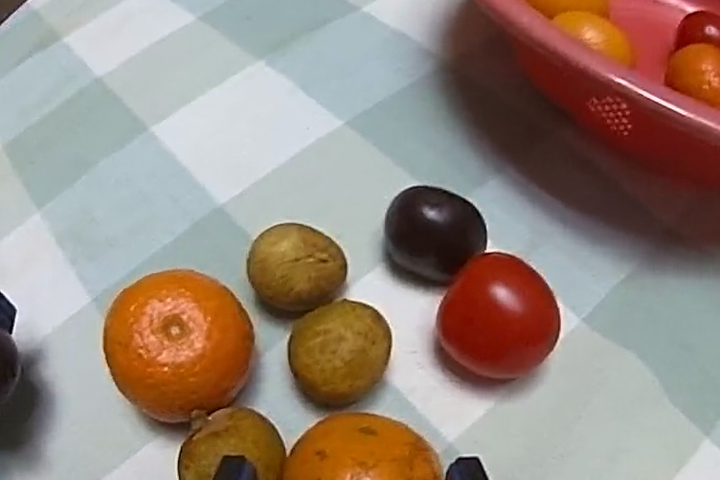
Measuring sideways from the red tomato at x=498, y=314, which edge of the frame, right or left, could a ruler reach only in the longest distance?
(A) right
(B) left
B
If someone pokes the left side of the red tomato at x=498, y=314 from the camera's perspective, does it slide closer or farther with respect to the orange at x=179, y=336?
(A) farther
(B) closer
A
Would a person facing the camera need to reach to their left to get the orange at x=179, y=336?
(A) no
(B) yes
A
